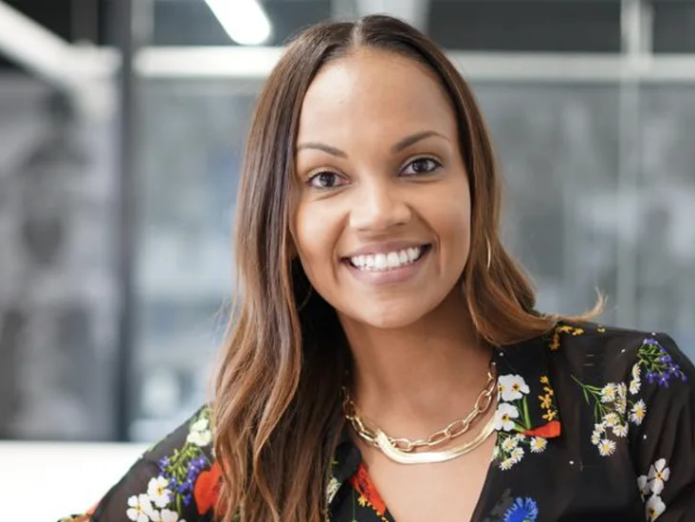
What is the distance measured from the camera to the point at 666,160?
377 cm

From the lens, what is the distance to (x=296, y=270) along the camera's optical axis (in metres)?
1.48

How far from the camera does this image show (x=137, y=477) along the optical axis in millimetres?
1452

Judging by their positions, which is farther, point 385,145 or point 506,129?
point 506,129

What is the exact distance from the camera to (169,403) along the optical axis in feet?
13.9

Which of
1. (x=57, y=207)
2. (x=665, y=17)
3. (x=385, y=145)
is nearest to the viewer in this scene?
(x=385, y=145)

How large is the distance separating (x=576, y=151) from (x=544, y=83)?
0.26 metres

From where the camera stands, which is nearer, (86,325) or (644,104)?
(644,104)

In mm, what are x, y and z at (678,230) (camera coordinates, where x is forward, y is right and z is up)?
(3774, 1103, 103)

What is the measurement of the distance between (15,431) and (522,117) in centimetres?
275

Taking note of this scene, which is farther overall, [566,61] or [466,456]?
[566,61]

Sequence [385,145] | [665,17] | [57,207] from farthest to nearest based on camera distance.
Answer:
1. [57,207]
2. [665,17]
3. [385,145]

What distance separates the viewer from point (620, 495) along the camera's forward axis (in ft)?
4.16

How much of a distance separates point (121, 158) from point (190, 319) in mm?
660

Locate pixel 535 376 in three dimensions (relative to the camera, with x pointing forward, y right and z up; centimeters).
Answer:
(137, 23, -14)

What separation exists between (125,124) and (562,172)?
1617 mm

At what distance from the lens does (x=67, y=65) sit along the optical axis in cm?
458

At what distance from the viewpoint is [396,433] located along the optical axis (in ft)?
4.61

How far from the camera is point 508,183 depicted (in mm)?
3876

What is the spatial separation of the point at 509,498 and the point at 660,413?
200 millimetres

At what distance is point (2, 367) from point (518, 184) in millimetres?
2612

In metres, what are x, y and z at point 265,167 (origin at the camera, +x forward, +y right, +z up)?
(1.34, -0.10, 0.11)

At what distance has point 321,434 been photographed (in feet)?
4.72
